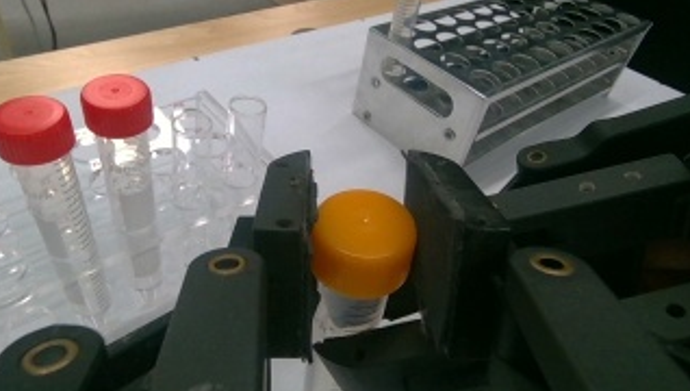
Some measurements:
[request] Verify: the surface at (70,94) has smaller depth from the camera than the surface at (79,359).
[reply] No
[request] Verify: the surface at (524,372) has smaller depth from the camera than the surface at (428,35).
[reply] Yes
[request] Verify: the surface at (519,187) has smaller depth from the camera than the surface at (382,131).
[reply] Yes
[request] Could you work out the distance between the surface at (580,187) and the surface at (519,187)?
[reply] 0.7 inches
[request] What distance separates the surface at (580,187) from the camera?
[reply] 4.6 inches
[request] Give an estimate of the distance between the surface at (382,131) and the surface at (70,94).
[reply] 9.4 inches
